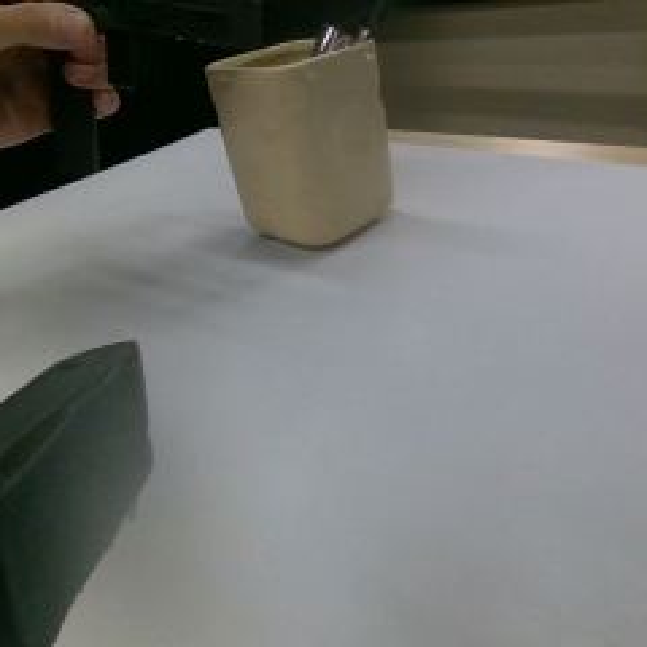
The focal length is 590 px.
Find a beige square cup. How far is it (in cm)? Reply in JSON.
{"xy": [295, 101], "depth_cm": 30.9}
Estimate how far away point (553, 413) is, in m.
0.216
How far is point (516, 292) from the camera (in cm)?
28.9
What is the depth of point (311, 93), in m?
0.311
